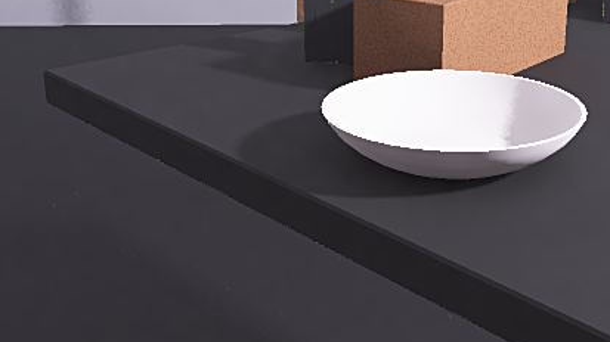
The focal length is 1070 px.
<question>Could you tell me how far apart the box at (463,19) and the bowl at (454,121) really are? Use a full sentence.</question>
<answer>The straight-line distance between the box at (463,19) and the bowl at (454,121) is 0.098 metres.</answer>
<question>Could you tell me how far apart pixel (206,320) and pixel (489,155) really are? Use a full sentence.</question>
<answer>The straight-line distance between pixel (206,320) and pixel (489,155) is 1.570 metres.</answer>
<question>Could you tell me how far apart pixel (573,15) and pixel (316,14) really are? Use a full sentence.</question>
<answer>The straight-line distance between pixel (573,15) and pixel (316,14) is 0.315 metres.</answer>
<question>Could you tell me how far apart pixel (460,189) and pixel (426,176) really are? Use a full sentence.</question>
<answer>The straight-line distance between pixel (460,189) and pixel (426,176) is 0.022 metres.</answer>
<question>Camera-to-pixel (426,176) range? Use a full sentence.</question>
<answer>Along the camera's viewing axis, pixel (426,176) is 0.656 metres out.</answer>
